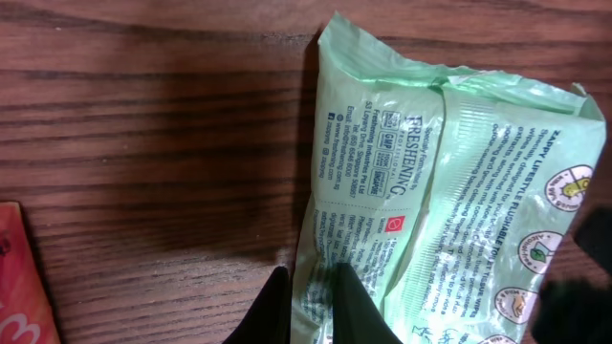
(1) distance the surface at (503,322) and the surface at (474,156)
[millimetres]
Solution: 59
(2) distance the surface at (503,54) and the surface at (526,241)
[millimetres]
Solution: 59
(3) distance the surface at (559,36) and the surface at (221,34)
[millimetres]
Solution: 109
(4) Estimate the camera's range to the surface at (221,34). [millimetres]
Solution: 81
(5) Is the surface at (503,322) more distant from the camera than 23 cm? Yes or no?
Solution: No.
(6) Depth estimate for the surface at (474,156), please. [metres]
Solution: 0.077
